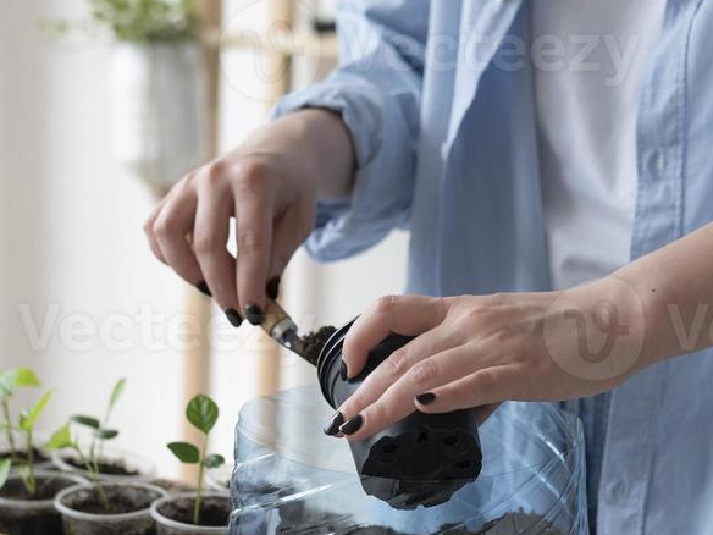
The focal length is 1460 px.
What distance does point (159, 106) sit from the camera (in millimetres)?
2147

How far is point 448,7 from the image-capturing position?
1.19 m

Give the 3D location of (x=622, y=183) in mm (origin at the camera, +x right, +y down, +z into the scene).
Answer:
(200, -62, 1109)

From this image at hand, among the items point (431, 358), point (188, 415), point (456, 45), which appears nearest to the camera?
point (431, 358)

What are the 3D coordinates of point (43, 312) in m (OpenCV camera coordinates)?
(-0.54, 0.08, 2.52)

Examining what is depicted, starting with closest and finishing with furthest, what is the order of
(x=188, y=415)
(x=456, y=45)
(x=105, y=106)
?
(x=188, y=415)
(x=456, y=45)
(x=105, y=106)

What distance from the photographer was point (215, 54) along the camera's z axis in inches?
88.5

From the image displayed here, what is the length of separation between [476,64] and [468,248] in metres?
0.15

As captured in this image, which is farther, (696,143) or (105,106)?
(105,106)

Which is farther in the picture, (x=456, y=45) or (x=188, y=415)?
(x=456, y=45)

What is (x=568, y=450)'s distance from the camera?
0.87 meters

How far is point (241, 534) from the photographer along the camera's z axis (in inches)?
32.7

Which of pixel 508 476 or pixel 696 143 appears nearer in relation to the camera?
pixel 508 476

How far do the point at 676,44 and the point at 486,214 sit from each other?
0.70ft

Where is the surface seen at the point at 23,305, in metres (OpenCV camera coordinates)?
(-0.58, 0.07, 2.54)

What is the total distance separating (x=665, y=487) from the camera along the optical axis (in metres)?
1.07

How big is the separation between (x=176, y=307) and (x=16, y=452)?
133cm

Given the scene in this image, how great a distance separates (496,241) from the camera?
1170 millimetres

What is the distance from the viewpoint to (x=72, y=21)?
2397 millimetres

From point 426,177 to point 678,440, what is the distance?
0.29 metres

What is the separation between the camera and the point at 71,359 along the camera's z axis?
254 centimetres

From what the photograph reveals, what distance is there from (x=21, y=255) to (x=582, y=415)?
1.61 metres

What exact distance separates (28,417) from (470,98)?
1.34 feet
